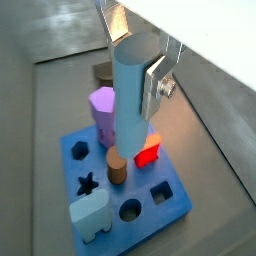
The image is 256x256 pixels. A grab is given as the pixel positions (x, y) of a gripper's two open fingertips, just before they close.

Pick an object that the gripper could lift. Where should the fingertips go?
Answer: [[80, 251], [102, 183]]

